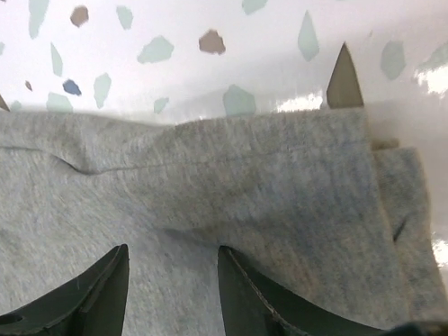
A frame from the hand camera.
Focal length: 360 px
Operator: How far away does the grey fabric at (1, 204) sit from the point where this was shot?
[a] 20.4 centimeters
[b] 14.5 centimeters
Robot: a
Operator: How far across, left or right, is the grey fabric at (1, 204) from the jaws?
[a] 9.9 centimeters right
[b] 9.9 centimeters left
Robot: b
